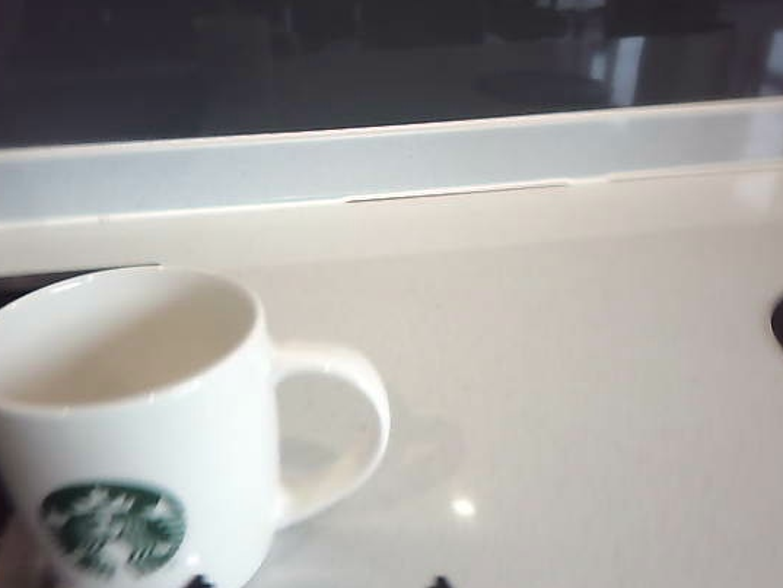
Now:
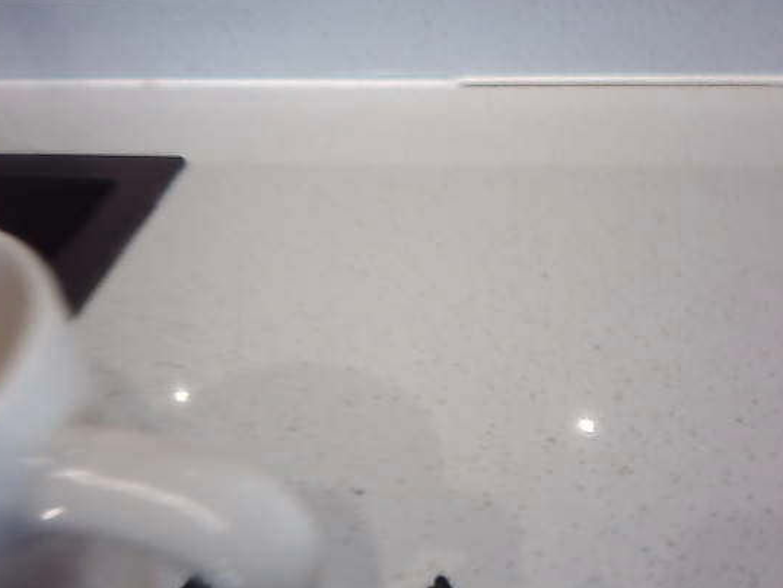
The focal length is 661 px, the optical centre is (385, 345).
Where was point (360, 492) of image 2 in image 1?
[363, 426]
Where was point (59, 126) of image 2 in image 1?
[38, 254]
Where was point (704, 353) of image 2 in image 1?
[540, 333]
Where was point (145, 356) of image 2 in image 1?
hidden
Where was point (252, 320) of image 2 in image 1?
hidden
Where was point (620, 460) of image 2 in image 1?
[506, 388]
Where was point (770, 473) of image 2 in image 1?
[585, 381]
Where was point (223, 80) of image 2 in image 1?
[164, 212]
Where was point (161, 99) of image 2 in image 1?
[116, 229]
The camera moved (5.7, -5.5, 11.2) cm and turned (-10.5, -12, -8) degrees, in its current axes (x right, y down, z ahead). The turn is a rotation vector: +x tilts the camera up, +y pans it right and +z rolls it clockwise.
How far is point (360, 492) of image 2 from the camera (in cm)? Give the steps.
Same point in image 1: (363, 426)
Lens distortion: small
Without the rotation = (363, 426) rotated by (10.5, 12, 8) degrees = (500, 311)
Disparity in y = 311 - 492 = -181 px
Pixels from centre = 311 - 345 = -34 px
Depth = (focal length * move down - pixels from centre * move ahead) / disparity = (661 * (-5.5) - (-34) * 11.2) / (-181) = (-3635.5 - (-380.8)) / (-181) = -3254.7 / (-181) = 18.0 cm
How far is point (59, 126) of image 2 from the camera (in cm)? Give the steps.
Same point in image 1: (38, 254)
Lens distortion: small
Without the rotation = (38, 254) rotated by (10.5, 12, 8) degrees = (211, 101)
Disparity in x = 211 - 59 = 152 px
Pixels from centre = 211 - 385 = -174 px
Depth = (focal length * move right - pixels from centre * move ahead) / disparity = (661 * 5.7 - (-174) * 11.2) / 152 = (3767.7 - (-1948.8)) / 152 = 5716.5 / 152 = 37.6 cm
